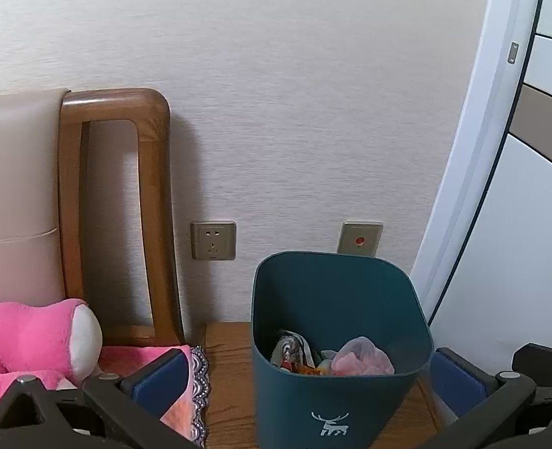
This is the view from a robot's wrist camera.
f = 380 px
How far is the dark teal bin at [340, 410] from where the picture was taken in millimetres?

385 mm

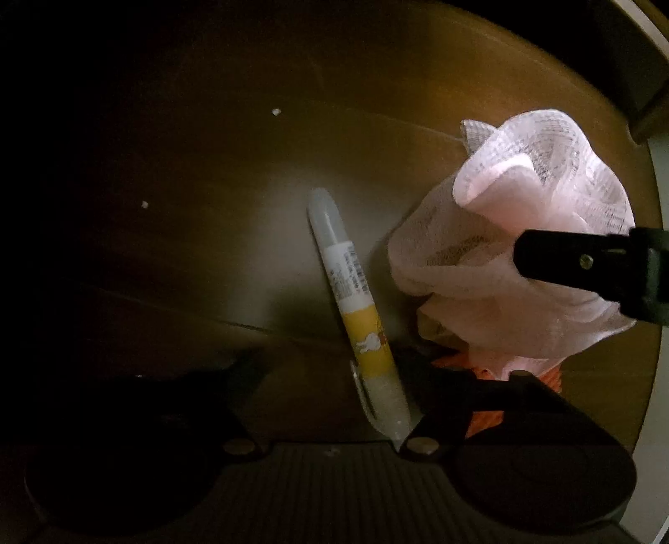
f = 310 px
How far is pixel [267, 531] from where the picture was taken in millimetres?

41 mm

